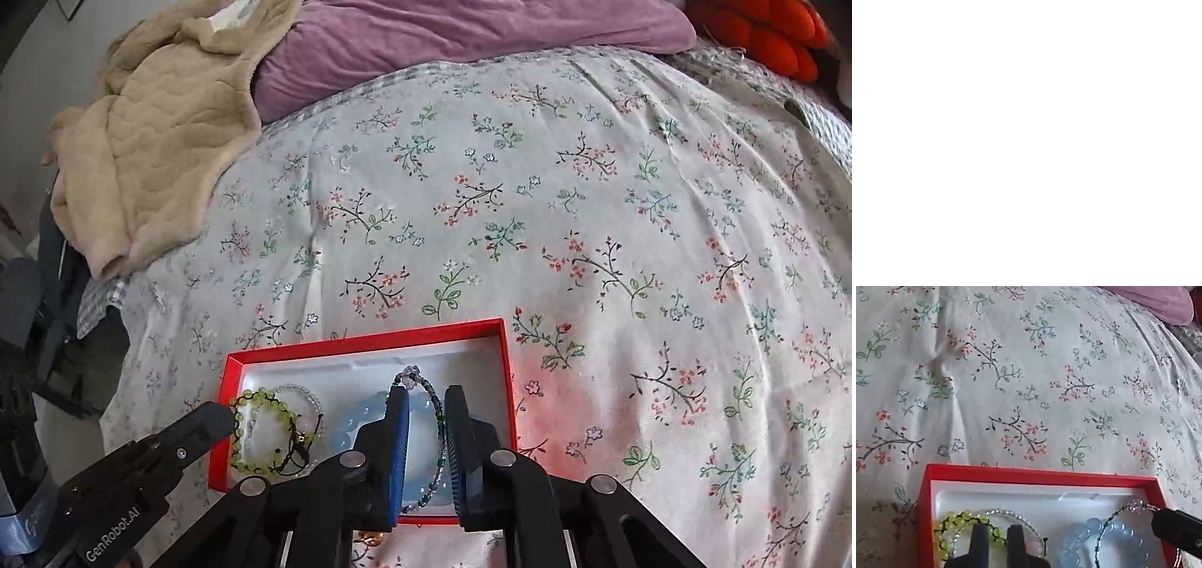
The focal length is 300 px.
Of pixel [1177, 560] and the red box at [926, 523], which sits deeper in the scene?
pixel [1177, 560]
What's the camera's distance to pixel [1112, 543]?
185mm
What's the camera's distance to pixel [1043, 333]?
326mm
Could you estimate how far pixel [1119, 422] is from the camera?
320mm
How far away from the viewer does pixel [1116, 454] sit?
293mm
Of pixel [1169, 556] and pixel [1001, 313], which one is farther from the camera?
pixel [1001, 313]
